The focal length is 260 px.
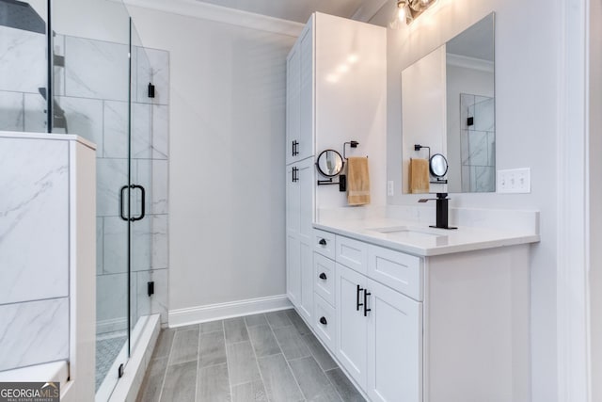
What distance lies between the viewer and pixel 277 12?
91.8 inches

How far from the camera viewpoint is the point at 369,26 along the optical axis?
198cm

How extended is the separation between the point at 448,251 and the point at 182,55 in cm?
248

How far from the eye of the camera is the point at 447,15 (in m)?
1.56

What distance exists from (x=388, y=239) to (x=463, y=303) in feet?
1.15

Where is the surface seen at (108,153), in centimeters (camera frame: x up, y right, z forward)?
(29, -117, 158)

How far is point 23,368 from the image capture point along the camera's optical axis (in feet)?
2.54

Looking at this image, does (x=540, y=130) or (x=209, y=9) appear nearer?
(x=540, y=130)

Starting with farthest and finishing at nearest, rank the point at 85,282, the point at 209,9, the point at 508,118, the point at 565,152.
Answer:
the point at 209,9
the point at 508,118
the point at 565,152
the point at 85,282

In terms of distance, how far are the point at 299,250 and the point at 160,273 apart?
1182 mm

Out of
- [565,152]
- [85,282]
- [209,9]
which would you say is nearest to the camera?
[85,282]

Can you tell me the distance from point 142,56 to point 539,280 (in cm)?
289

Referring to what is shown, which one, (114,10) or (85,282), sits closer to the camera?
(85,282)

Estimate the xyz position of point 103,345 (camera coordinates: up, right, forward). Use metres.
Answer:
(-0.72, -0.98, 1.28)

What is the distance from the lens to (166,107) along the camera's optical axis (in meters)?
2.17

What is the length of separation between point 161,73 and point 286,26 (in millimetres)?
1230

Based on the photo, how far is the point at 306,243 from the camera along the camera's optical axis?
1993 mm

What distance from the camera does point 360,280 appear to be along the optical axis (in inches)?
50.7

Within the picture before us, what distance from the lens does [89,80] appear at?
4.91ft

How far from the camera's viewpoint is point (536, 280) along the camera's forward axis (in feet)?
3.74

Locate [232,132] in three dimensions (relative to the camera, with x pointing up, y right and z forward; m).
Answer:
(0.63, -0.62, 2.36)

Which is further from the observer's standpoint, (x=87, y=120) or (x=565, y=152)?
(x=87, y=120)

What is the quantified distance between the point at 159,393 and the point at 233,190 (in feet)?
4.94
